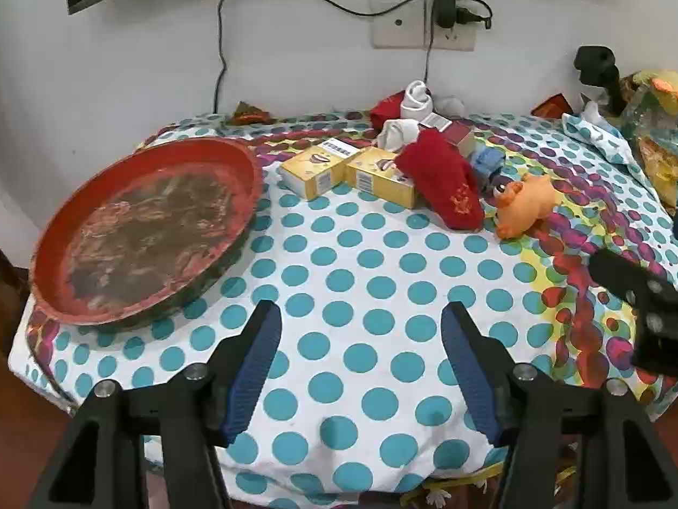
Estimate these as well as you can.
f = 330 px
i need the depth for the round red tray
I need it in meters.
~0.331 meters
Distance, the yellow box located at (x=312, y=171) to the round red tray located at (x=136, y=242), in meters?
~0.232 meters
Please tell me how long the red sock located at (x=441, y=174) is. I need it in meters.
~0.106 meters
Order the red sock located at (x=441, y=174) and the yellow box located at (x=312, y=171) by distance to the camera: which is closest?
the red sock
